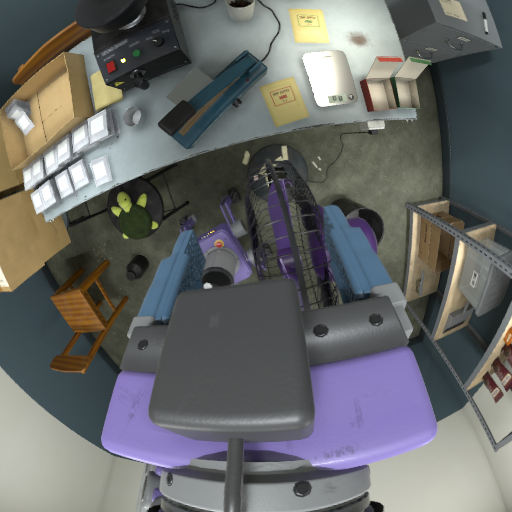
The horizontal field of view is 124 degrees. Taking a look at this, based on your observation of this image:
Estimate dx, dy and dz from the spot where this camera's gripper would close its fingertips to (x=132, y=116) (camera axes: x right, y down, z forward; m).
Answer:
(-0.389, -0.421, 0.418)

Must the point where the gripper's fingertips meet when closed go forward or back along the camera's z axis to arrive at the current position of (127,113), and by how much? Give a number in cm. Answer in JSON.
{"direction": "forward", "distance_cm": 38.5}

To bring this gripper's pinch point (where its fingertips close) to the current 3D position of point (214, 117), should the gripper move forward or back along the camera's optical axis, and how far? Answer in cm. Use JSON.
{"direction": "forward", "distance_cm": 38.5}

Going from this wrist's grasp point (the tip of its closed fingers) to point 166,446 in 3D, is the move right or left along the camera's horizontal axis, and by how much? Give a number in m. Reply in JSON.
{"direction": "left", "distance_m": 0.026}

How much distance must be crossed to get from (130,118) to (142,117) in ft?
0.209

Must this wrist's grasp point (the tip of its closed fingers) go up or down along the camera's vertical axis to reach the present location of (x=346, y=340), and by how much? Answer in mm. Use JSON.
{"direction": "down", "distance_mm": 39}

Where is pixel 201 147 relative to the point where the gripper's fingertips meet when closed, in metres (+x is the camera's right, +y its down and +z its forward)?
(-0.166, -0.310, 0.484)

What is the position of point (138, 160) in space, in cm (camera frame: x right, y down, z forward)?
(-37.6, -30.5, 64.7)

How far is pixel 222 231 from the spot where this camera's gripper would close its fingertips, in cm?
101.2

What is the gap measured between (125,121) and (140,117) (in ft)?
0.187

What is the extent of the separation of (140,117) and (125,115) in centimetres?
6.0

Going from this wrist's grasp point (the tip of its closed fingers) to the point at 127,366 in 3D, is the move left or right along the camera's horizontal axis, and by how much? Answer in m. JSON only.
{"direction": "left", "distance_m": 0.047}

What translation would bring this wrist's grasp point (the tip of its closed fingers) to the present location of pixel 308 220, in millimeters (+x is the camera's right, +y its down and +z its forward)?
(99, -55, 290)

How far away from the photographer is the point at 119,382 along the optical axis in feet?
0.200

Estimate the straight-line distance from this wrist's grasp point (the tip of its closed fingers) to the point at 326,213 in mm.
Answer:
46

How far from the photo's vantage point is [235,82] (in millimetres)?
498

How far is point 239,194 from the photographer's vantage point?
4.628 feet

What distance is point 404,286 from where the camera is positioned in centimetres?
175.4

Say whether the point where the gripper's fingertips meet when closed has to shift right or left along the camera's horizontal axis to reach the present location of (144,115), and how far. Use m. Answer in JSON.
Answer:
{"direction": "left", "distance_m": 0.334}

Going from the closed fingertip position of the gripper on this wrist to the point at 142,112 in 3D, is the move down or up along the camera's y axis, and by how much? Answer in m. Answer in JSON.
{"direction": "up", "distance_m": 0.405}
